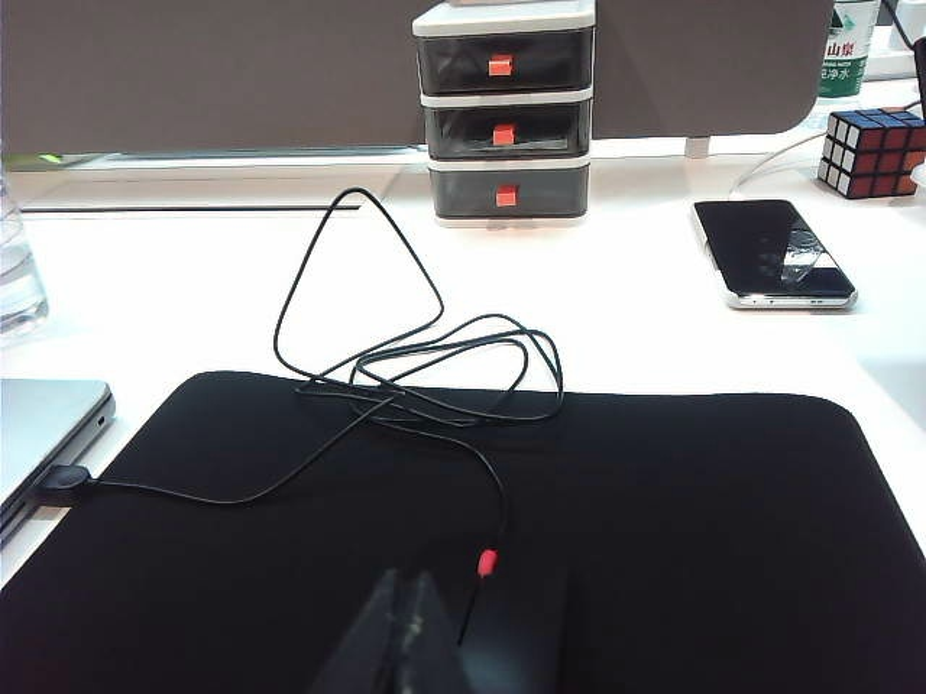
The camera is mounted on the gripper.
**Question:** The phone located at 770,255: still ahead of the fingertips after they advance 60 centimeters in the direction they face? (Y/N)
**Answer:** N

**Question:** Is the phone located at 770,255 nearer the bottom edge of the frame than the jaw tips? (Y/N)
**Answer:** N

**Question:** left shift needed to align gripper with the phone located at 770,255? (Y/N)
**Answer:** N

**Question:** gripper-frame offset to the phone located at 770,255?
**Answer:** 20.3 centimeters right, 9.9 centimeters down, 35.3 centimeters forward

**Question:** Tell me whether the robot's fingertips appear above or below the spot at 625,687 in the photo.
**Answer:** above

